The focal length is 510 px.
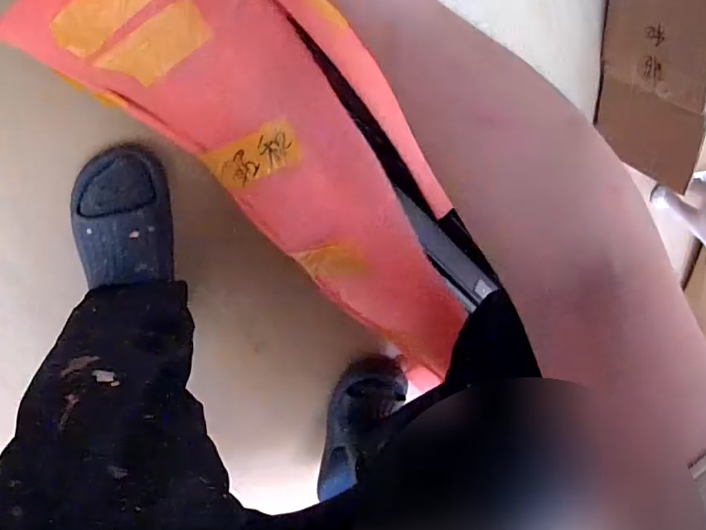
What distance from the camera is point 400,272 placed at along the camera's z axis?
0.488 metres

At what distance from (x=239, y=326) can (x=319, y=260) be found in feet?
0.633

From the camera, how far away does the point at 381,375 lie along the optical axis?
713 millimetres

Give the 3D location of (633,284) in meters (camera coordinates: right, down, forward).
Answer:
(0.127, 0.012, 0.205)

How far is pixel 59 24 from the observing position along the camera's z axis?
11.34 inches

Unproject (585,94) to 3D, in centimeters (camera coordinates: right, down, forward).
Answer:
(31.2, -20.9, 59.3)

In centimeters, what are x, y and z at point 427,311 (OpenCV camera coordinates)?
(7.6, 4.8, 52.0)

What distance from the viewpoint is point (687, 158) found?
19.06 inches

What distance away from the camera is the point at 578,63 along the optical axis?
0.570 m

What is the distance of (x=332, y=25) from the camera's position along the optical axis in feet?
1.159

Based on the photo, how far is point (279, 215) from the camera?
450mm

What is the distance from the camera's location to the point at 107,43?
0.314 m

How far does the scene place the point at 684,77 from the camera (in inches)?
17.89

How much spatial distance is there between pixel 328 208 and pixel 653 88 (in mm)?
415
